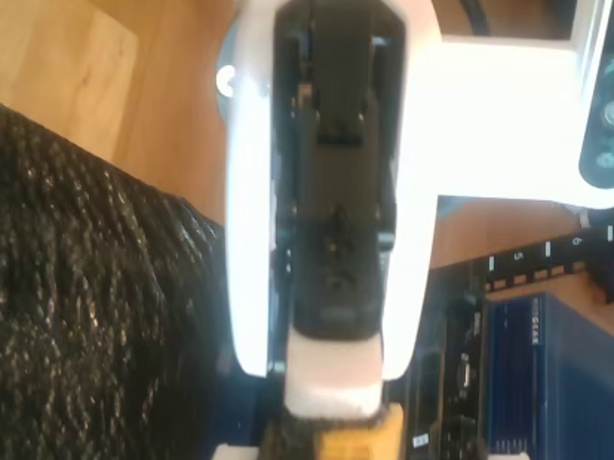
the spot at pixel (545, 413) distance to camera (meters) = 0.54
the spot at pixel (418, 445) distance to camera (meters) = 0.59
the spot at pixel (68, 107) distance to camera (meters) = 0.73
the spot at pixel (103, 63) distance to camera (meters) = 0.77
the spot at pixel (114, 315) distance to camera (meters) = 0.59
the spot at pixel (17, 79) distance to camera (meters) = 0.70
